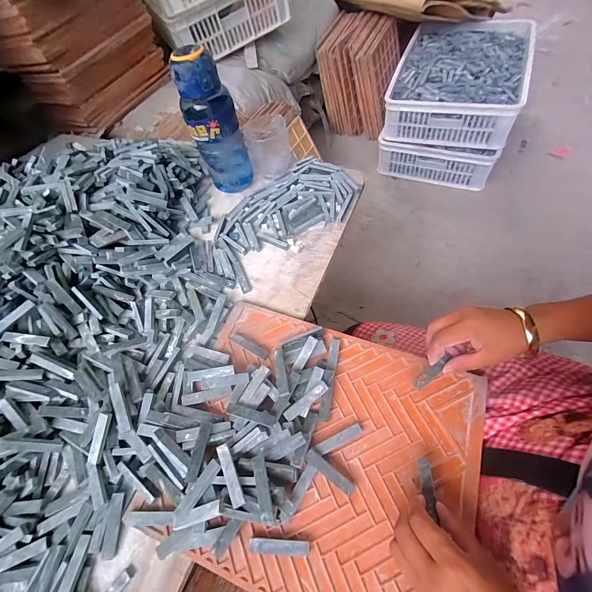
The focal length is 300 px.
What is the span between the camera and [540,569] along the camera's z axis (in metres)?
0.256

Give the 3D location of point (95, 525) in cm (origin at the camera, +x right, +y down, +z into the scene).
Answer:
(-22.4, 25.7, 33.8)

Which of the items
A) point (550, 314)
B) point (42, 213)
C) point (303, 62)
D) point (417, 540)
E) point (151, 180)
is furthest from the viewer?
point (303, 62)

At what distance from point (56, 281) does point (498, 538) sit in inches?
24.39

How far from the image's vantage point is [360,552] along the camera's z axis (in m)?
0.315

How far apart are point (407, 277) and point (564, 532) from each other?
744 millimetres

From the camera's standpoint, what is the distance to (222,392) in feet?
1.296

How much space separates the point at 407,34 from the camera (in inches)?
52.19

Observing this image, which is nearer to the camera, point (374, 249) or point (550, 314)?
point (550, 314)

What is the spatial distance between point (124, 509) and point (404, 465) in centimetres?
32.4

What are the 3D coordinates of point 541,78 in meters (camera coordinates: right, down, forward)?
(1.102, -0.976, 1.355)

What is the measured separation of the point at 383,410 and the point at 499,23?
1.494m

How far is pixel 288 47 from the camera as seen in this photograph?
1.076 metres

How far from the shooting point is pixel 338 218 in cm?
51.4

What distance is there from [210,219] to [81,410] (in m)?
0.348

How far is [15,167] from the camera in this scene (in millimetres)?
595

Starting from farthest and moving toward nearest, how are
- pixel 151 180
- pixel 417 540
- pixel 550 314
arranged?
pixel 151 180 → pixel 550 314 → pixel 417 540

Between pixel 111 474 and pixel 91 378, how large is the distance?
0.126 metres

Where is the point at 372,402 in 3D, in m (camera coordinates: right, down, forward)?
(0.097, 0.136, 0.386)

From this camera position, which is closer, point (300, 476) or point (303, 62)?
point (300, 476)

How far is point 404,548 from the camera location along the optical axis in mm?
276

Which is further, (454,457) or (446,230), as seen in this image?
(446,230)

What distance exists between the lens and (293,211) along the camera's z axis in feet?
1.756
